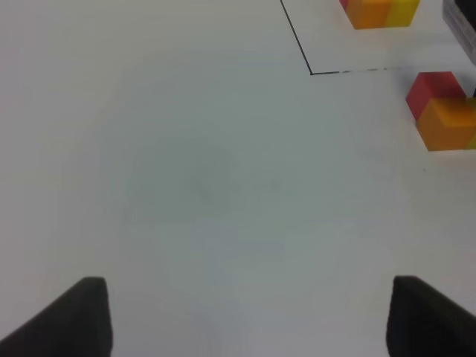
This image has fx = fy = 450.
The approach-axis offset between the TCP and the orange block located at (447, 123) is 33.7 cm.
Laterally, the orange block located at (447, 123) lies away from the gripper tips by 20.3 cm right.
Measured from the fingertips, the red block located at (432, 85) is 43.2 cm away.
